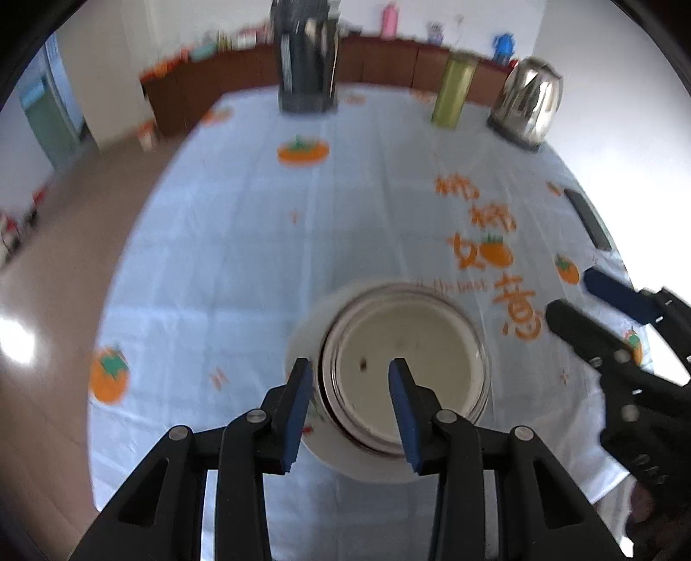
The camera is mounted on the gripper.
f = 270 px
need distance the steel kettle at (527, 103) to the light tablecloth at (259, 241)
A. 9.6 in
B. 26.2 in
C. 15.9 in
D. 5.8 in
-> B.
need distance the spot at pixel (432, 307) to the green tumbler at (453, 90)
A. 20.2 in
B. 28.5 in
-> A.
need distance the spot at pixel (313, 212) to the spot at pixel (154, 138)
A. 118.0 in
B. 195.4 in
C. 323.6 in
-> A.
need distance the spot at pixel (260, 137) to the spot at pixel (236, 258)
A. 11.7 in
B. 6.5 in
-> A.
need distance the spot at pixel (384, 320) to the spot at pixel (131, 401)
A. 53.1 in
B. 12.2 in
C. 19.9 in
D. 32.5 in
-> B.
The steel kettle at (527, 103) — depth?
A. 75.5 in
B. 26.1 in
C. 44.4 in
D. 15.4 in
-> D.
